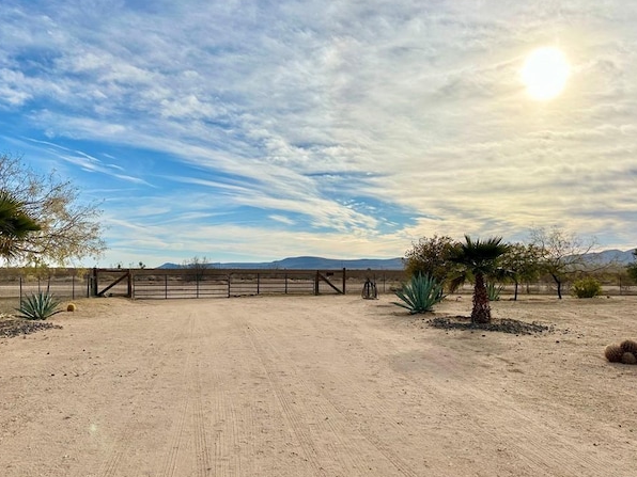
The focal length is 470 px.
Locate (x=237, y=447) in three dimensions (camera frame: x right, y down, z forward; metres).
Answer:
(-0.84, 2.18, 4.88)

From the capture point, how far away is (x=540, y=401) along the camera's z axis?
6.49m

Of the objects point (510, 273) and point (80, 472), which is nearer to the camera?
point (80, 472)

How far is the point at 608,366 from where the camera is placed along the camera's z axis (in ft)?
27.8

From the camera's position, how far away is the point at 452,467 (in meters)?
4.41

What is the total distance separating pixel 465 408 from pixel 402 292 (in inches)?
503

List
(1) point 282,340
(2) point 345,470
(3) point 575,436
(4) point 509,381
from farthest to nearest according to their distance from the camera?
(1) point 282,340
(4) point 509,381
(3) point 575,436
(2) point 345,470

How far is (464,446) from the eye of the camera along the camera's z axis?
4.92 meters

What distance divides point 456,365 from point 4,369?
27.0 ft

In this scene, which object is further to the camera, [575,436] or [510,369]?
[510,369]

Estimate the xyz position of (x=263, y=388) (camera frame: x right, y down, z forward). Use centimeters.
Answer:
(-83, 228, 711)

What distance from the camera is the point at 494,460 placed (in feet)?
15.0

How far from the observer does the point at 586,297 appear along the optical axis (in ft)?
86.5

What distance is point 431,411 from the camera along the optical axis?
6.11m

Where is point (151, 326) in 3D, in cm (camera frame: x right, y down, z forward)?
(-525, 276, 1484)

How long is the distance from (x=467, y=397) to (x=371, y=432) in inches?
82.0

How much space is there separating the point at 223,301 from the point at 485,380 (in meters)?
21.2

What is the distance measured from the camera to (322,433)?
529cm

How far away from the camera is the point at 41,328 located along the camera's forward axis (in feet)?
44.8

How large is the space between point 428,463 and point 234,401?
2.96 meters

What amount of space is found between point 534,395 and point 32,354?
9.71 m

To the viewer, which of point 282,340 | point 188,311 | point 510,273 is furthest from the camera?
point 188,311

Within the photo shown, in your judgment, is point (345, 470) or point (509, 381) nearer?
point (345, 470)
